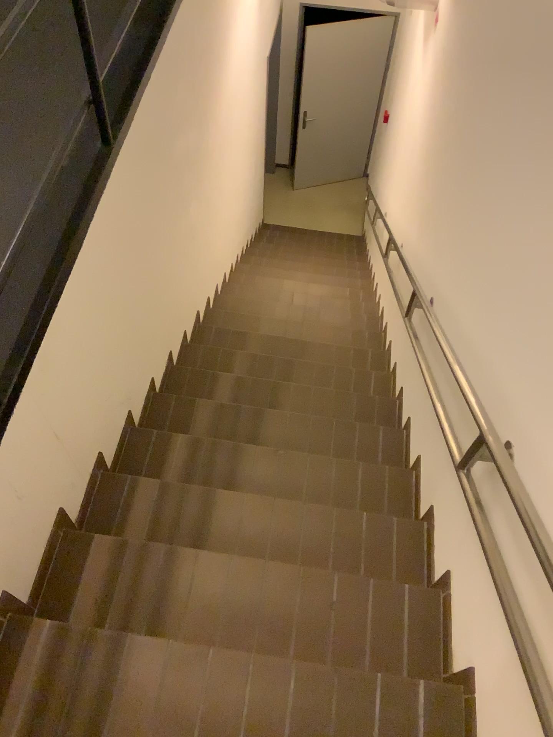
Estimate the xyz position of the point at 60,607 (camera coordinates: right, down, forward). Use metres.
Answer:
(-0.61, 0.70, 1.73)

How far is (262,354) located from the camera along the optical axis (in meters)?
3.49

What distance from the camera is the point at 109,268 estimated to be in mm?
1999

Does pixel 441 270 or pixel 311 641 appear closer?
pixel 311 641

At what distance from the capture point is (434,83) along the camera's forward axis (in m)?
3.28

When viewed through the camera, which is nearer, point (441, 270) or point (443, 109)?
point (441, 270)

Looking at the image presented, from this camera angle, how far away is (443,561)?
1833 millimetres

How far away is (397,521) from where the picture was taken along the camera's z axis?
2197mm

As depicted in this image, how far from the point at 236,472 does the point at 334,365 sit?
1.26m

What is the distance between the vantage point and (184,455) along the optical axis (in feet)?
7.98

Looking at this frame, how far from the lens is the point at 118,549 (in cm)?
188

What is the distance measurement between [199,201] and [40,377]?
1.95 metres

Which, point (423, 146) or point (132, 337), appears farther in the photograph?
point (423, 146)

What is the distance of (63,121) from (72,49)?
0.40 metres

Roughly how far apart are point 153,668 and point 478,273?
1450 mm

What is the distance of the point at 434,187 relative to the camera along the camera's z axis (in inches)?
113

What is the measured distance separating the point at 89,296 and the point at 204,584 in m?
0.92

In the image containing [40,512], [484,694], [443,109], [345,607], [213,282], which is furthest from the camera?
[213,282]

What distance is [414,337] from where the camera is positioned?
2.85 meters

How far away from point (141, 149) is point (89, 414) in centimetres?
96

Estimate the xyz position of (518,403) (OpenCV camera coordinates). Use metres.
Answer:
(0.58, 0.10, 1.45)

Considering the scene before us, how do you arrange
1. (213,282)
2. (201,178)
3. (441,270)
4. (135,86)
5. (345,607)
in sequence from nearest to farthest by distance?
(345,607) < (135,86) < (441,270) < (201,178) < (213,282)

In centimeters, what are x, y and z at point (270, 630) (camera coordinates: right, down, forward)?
(-1, 76, 172)
